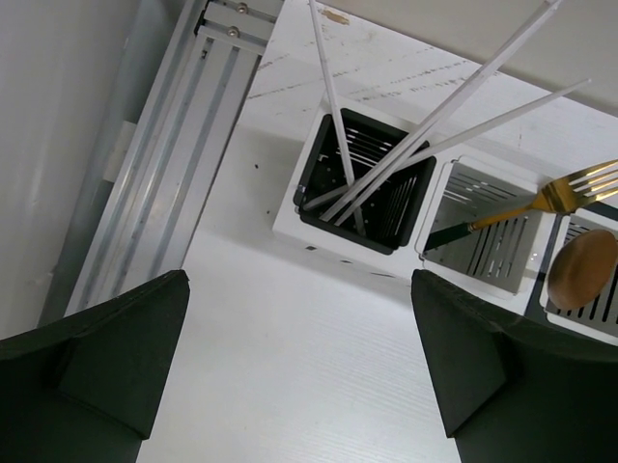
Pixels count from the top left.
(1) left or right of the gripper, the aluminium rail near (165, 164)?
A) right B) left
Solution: B
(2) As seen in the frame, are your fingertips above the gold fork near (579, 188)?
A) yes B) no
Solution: B
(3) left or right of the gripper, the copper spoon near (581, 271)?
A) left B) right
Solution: B
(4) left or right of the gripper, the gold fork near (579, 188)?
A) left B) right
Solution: B
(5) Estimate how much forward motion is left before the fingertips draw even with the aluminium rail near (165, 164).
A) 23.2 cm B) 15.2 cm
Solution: A
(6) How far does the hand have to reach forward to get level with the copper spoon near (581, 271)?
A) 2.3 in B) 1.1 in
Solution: B
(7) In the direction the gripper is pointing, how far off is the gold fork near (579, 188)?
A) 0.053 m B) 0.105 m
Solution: B
